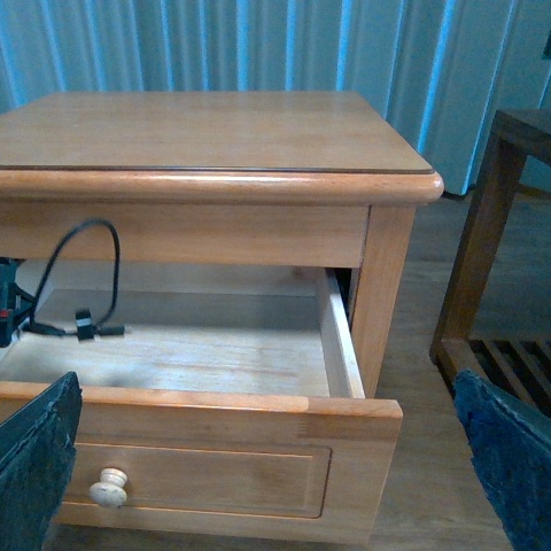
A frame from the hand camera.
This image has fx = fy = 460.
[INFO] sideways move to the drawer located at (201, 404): Left 22 millimeters.
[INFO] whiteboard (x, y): Not found.
